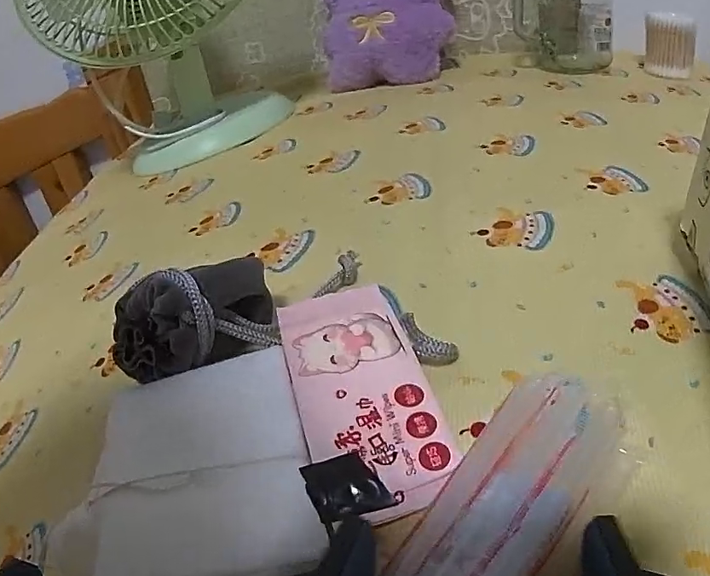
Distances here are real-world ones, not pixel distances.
The estimated distance from point 525,0 to point 243,409 is 510 mm.
Along the camera's viewing axis, point 345,57 is 519 mm out.
Looking at point 525,0 and point 535,354, what sits nearer the lens is point 535,354.
The Euclidean distance from point 478,157 to point 535,354 measures 184 mm.
Of the two, point 689,528 and point 478,157, the one nearest the camera is point 689,528.
The segment joining point 345,57 and point 540,65 has a length of 203 mm.
The range from the camera to point 243,409 is 153 mm.
